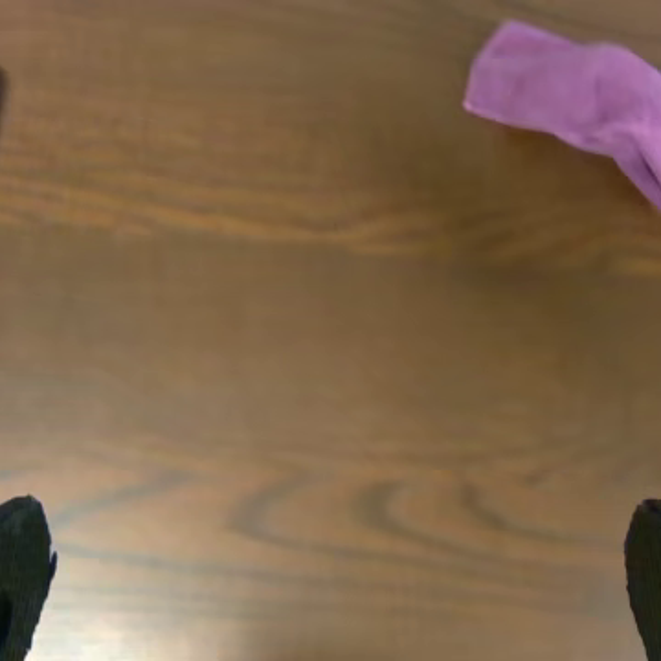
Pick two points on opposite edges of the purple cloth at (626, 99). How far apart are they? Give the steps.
True span ~ 8.1 cm
Endpoints: (599, 153), (646, 63)
Apparent span = sqrt((646 - 599)**2 + (153 - 63)**2) = 102 px
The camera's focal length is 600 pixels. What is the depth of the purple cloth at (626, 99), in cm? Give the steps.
Distance = focal length * true span / apparent span = 600 * 8.1 / 102 = 47.6 cm
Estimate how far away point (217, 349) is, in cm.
45.0
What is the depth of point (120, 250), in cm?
45.6
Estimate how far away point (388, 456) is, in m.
0.450
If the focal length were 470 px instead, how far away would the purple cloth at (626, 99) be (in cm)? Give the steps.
Distance = focal length * true span / apparent span = 470 * 8.1 / 102 = 37.3 cm
